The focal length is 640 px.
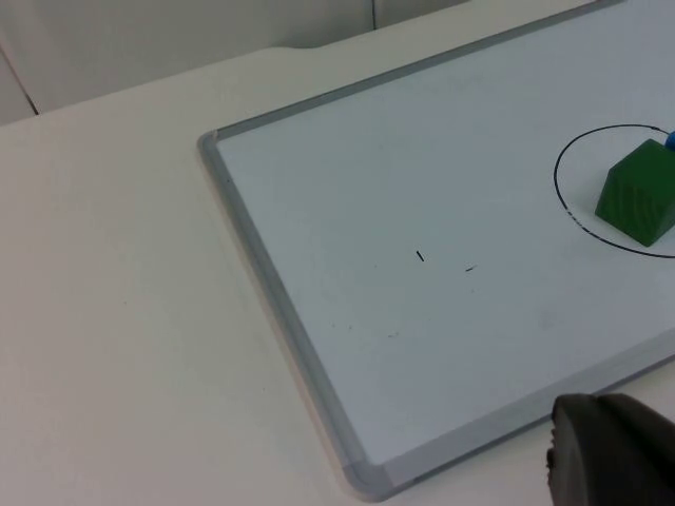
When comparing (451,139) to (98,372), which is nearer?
(98,372)

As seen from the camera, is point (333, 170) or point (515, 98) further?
point (515, 98)

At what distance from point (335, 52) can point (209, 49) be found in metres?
0.14

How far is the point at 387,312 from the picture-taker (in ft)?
1.56

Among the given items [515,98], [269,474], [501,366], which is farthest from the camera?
[515,98]

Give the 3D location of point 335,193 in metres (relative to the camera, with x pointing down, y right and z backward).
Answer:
(-0.062, -0.005, -0.563)

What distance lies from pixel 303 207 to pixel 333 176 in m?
0.04

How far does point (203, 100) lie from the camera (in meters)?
0.67

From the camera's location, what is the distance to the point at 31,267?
0.54 metres

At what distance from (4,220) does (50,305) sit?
121mm

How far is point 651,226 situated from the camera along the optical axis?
0.48 metres

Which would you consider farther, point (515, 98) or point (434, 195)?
point (515, 98)

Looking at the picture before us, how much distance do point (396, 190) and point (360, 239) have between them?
0.06m

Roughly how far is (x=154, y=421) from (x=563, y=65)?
1.672 ft

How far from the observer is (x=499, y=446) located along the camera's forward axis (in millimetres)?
403

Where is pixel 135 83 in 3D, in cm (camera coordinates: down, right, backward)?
(-19.6, -22.4, -70.8)

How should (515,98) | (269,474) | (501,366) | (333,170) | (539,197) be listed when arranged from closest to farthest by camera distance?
(269,474)
(501,366)
(539,197)
(333,170)
(515,98)

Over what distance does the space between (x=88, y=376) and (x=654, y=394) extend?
382mm

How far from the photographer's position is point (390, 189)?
55.9 cm

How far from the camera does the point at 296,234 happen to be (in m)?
0.54

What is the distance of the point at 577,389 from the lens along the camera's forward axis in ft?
1.38

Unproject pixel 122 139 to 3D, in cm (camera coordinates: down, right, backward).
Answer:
(-12.3, -21.5, -64.1)

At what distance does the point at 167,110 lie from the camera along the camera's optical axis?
2.191 feet
